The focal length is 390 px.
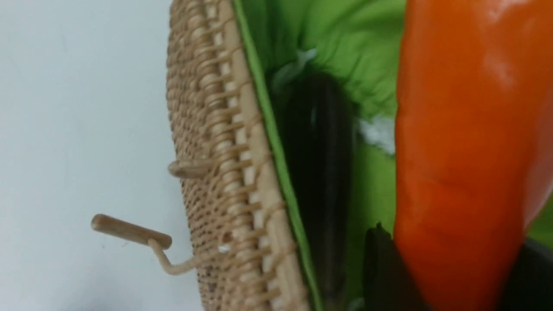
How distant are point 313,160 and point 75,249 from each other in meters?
0.137

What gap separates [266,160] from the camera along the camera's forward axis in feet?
0.424

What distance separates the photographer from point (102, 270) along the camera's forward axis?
0.210 meters

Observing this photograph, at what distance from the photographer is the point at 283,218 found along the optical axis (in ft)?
0.400

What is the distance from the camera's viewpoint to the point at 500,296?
3.75 inches

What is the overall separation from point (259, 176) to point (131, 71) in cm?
17.8

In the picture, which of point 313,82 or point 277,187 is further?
point 313,82

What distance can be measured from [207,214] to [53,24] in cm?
20.0

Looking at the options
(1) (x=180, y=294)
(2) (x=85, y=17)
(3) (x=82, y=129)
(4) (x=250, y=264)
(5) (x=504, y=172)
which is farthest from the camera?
(2) (x=85, y=17)

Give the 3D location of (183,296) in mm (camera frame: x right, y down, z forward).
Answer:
(-55, 73, 214)

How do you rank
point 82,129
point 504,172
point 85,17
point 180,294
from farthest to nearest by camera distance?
1. point 85,17
2. point 82,129
3. point 180,294
4. point 504,172

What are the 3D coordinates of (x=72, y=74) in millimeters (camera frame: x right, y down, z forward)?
(-136, -56, 254)

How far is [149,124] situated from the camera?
0.252m

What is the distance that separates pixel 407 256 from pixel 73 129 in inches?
8.48

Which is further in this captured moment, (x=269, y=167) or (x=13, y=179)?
(x=13, y=179)

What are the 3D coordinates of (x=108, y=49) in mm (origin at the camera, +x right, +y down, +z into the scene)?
(-120, -77, 268)

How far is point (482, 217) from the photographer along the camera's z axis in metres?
0.087

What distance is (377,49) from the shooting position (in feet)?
0.833

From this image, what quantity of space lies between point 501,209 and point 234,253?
0.077m

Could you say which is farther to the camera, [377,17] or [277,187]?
[377,17]

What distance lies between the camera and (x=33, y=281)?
0.200 metres

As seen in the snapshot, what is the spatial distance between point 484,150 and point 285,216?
61 mm

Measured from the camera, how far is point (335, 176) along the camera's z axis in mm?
221
